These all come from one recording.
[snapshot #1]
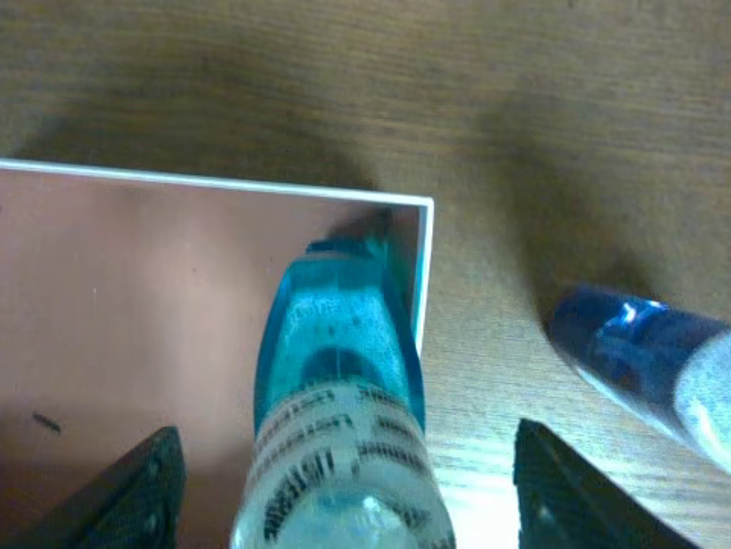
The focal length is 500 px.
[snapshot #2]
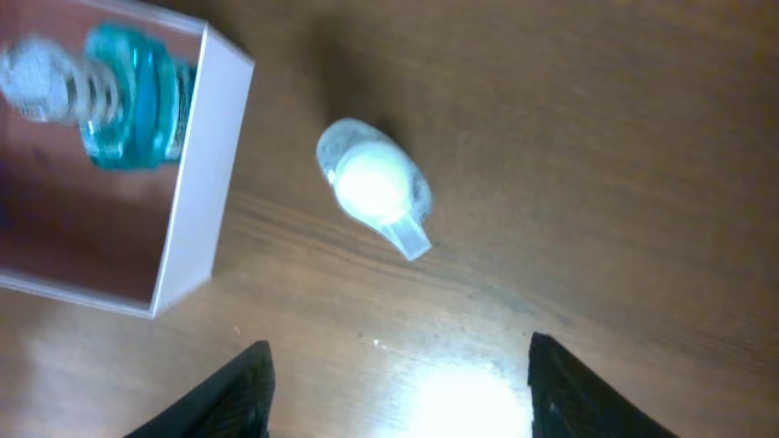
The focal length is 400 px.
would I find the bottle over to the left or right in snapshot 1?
right
